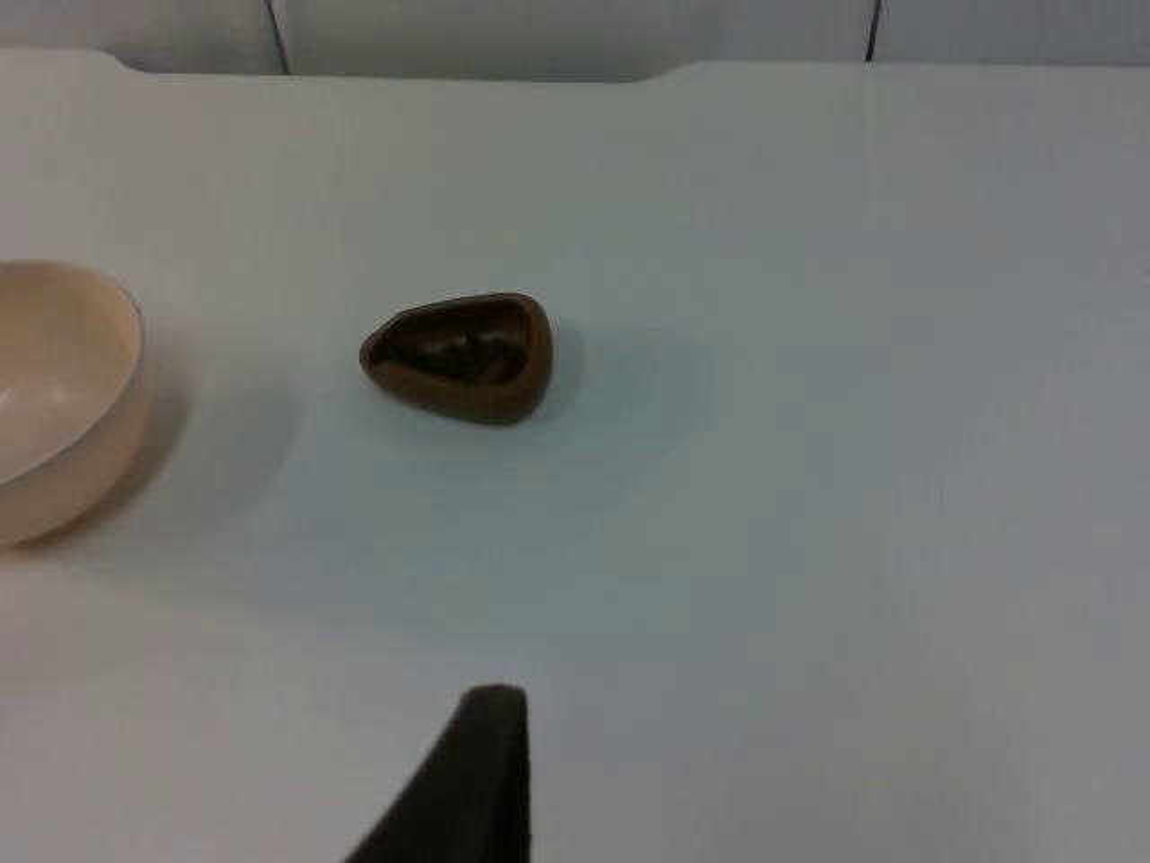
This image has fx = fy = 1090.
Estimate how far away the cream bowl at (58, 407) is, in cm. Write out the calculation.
Physical size ≈ 11.9 cm
Edge pixels: (77, 266), (77, 518)
Size in pixels = 518 - 266 = 252 px
Distance from the camera = focal length * physical size / size in pixels = 1090 * 11.9 / 252 = 51.5 cm
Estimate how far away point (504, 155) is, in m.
0.675
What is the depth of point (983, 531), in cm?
47.5
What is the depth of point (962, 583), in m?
0.459
